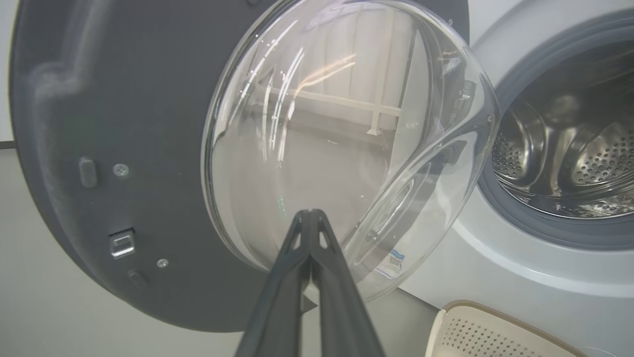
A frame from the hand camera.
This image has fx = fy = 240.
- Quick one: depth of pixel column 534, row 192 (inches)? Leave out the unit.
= 15.5
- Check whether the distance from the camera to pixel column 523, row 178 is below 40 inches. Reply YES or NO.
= YES.
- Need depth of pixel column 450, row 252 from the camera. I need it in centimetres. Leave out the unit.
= 50.1
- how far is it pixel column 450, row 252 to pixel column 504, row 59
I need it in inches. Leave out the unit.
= 14.3
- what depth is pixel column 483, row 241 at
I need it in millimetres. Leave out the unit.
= 452
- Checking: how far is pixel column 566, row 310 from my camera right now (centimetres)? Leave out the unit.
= 40.5
